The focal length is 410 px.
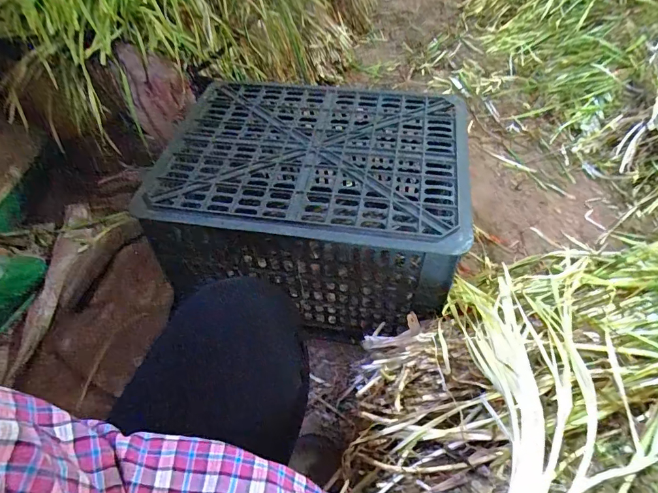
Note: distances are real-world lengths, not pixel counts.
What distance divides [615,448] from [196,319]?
0.69 m

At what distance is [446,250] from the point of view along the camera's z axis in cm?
53.1

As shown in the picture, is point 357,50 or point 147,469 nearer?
point 147,469

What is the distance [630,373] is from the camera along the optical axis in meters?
0.52

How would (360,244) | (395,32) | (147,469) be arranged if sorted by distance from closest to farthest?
1. (147,469)
2. (360,244)
3. (395,32)

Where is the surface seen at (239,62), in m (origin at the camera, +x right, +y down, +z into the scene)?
(-0.184, -0.377, 0.844)

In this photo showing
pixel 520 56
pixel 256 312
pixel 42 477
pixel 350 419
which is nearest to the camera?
pixel 42 477

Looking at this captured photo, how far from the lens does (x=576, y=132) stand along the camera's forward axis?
3.672ft

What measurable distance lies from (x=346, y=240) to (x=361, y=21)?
4.318ft

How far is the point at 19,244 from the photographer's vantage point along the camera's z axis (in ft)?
2.96

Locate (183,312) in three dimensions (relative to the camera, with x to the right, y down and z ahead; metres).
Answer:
(-0.286, 0.129, 0.805)

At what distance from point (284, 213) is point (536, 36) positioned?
1299 mm

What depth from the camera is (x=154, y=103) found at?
0.87 m

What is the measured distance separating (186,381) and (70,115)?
607mm

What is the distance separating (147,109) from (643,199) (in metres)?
1.17

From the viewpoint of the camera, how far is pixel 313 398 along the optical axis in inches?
27.35

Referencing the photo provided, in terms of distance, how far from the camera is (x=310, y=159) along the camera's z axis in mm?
640

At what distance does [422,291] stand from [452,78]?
96.5 centimetres

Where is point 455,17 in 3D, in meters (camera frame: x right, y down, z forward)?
(0.495, -0.899, 1.611)

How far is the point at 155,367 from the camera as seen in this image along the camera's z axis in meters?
0.81

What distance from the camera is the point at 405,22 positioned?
5.152 feet

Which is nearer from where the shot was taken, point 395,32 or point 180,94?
point 180,94

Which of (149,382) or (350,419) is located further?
(149,382)
